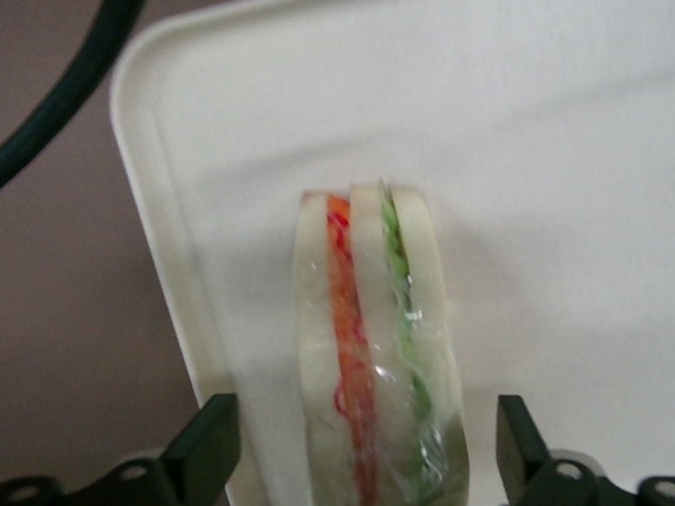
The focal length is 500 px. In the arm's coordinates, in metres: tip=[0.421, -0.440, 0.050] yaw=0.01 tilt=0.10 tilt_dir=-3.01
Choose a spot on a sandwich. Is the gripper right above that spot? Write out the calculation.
Sandwich: pixel (377, 369)
Where the gripper would land: (371, 406)
Offset right in the picture ~ 0.005 m
Offset up in the picture ~ 0.021 m
Picture right, in the arm's axes = (cos(yaw), sin(yaw)) = (cos(0.01), sin(0.01)) = (1.000, 0.010)
Picture up, in the arm's axes = (-sin(yaw), cos(yaw)) = (-0.010, 1.000)
Move = offset right * picture right + offset up * picture up = 0.005 * (1.000, 0.010) + 0.021 * (-0.010, 1.000) = (0.005, 0.021) m
Target = tip + move = (0.421, -0.440) + (0.005, 0.021) = (0.426, -0.419) m
Length of the move = sqrt(0.005**2 + 0.021**2) = 0.022 m
Lined up (within 0.02 m)? 0.022 >= 0.02, so no
